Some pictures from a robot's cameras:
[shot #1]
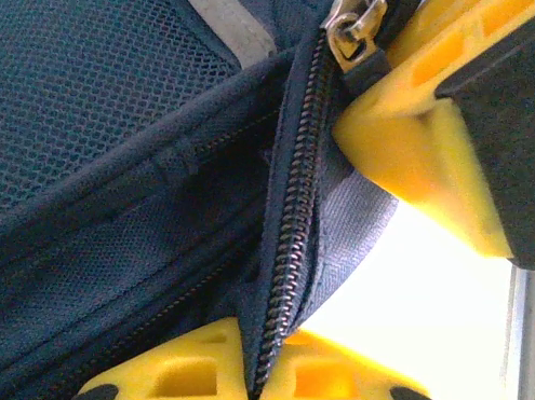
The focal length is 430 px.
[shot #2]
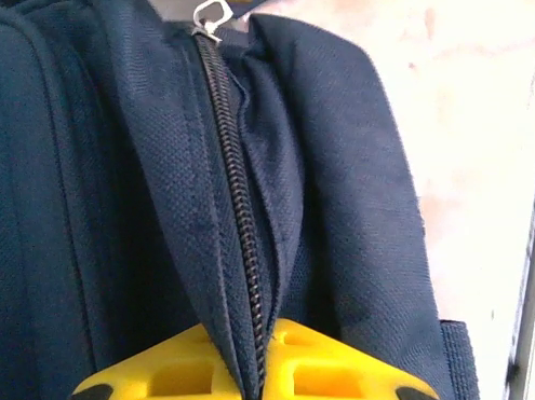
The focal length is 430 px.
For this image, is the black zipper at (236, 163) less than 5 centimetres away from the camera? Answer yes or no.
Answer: No.
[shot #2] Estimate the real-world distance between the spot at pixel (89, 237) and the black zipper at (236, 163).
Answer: 4.8 centimetres.
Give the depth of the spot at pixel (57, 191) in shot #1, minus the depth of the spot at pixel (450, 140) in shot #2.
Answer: -13.4 centimetres.
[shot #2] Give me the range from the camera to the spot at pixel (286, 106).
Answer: 10.8 centimetres.
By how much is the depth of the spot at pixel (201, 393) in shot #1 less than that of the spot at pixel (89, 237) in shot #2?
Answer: 3.1 centimetres.
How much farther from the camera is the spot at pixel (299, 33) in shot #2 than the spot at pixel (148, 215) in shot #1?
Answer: 2.3 centimetres.
